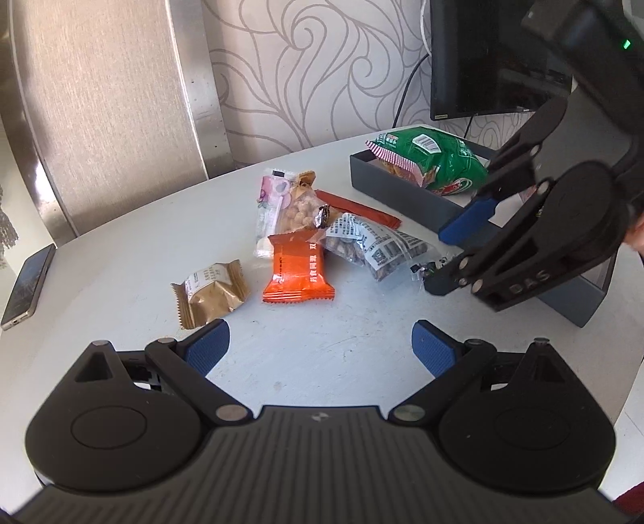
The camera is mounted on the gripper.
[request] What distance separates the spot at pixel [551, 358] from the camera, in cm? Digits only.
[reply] 6.9
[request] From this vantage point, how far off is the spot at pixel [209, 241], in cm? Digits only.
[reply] 31.2
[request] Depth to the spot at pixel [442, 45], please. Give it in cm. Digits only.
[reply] 50.2
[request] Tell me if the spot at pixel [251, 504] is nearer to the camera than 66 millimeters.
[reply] yep
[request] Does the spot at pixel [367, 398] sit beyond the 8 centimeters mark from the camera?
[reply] yep
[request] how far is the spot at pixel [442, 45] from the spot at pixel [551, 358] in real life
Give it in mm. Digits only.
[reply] 680
